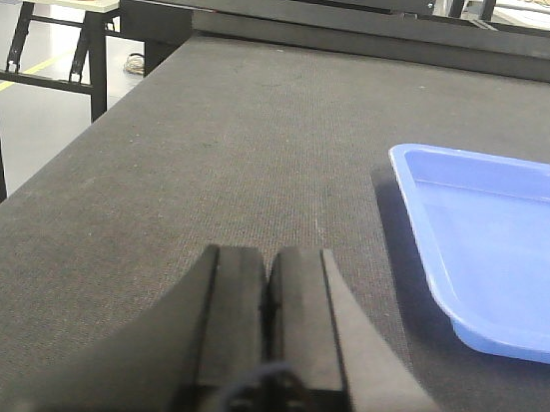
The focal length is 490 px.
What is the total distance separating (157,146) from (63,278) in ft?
0.722

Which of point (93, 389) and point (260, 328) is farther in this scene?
point (260, 328)

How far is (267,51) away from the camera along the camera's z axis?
876 millimetres

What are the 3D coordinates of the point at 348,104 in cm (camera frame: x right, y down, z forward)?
(10.4, -14.3, 68.9)

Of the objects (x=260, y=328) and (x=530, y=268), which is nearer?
(x=260, y=328)

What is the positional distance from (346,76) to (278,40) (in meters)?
0.180

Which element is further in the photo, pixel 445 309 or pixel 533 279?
pixel 533 279

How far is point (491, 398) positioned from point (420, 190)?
23.6 centimetres

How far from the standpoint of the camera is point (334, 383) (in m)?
0.074

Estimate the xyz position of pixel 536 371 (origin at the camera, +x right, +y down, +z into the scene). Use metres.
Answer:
(0.148, 0.094, 0.294)

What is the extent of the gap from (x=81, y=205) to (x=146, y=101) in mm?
258

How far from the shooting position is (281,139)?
0.553m

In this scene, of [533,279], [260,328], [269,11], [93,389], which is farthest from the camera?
[269,11]

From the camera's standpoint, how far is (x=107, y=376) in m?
0.065

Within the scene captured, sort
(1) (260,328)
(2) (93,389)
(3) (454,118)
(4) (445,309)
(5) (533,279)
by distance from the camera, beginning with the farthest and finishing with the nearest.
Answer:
1. (3) (454,118)
2. (5) (533,279)
3. (4) (445,309)
4. (1) (260,328)
5. (2) (93,389)

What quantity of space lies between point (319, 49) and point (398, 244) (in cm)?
62.2

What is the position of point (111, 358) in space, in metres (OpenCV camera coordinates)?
(-0.023, 0.021, 0.070)

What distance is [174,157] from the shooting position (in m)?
0.477

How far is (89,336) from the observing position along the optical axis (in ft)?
0.896

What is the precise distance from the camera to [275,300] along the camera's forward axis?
95 mm

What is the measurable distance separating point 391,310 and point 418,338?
0.025m

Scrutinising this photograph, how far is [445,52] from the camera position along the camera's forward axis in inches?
35.75

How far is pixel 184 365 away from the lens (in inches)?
2.74
